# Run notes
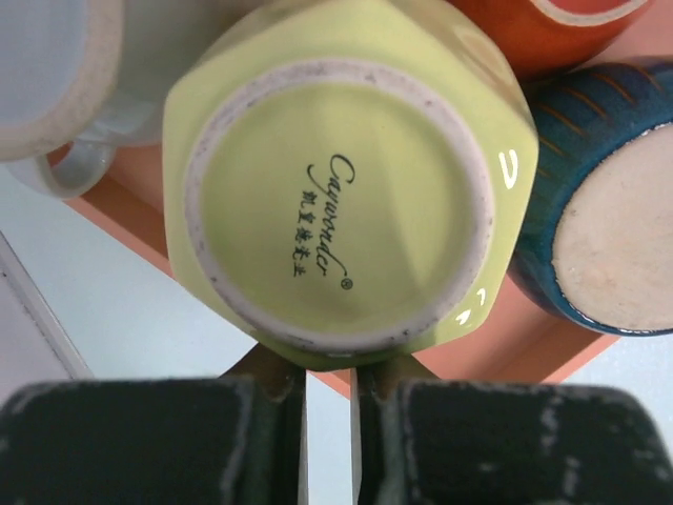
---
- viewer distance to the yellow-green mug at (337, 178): 3 inches
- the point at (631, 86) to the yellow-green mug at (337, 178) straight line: 4 inches
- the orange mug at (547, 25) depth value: 4 inches
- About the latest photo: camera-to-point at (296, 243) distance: 3 inches
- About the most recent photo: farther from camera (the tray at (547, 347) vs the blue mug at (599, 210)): the tray
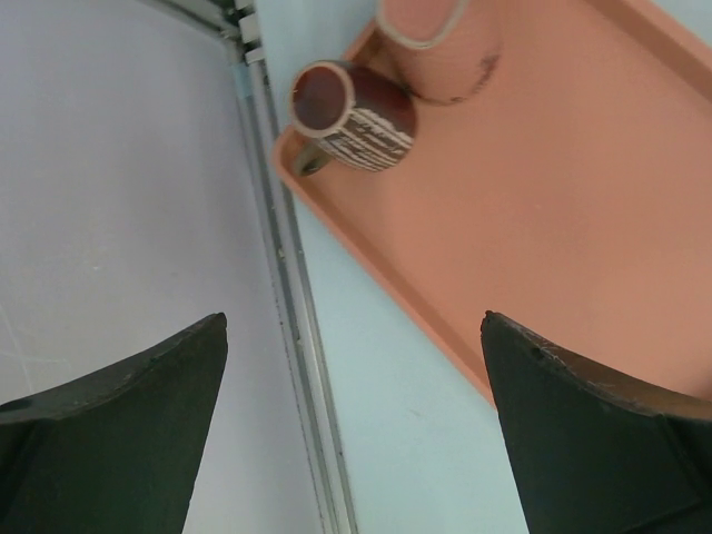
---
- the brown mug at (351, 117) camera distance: 9 inches
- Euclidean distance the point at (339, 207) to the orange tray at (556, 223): 6 inches
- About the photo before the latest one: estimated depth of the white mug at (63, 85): 3 inches
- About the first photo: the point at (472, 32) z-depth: 4 inches
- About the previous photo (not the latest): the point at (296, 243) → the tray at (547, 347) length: 6 inches
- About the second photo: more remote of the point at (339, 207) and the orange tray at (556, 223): the point at (339, 207)
